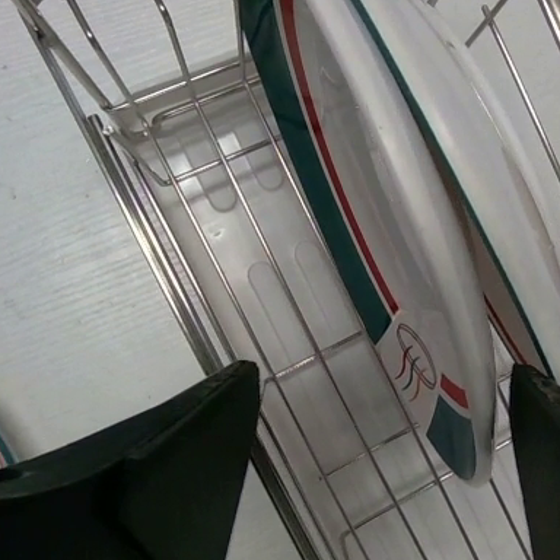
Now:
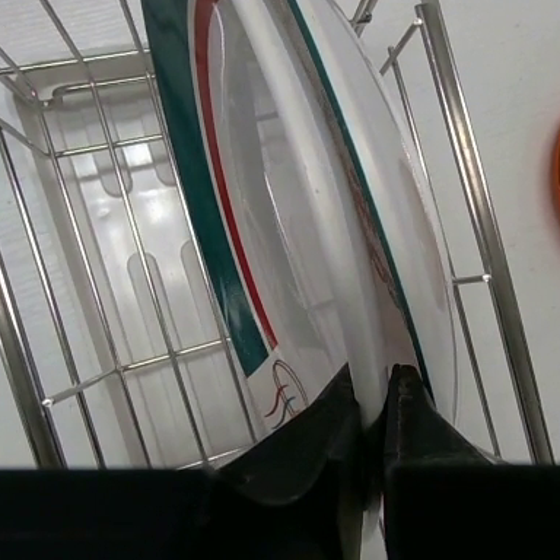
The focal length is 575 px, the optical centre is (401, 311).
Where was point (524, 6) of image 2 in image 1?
out of view
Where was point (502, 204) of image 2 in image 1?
out of view
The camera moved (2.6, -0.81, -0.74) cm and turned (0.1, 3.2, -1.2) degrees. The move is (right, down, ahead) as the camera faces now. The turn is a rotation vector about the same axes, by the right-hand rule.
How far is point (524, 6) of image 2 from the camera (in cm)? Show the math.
In image 1: out of view, so can't triangulate
Depth by eye: about 38.8 cm
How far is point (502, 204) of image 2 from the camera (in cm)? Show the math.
In image 1: out of view, so can't triangulate
Depth by eye: about 38.5 cm
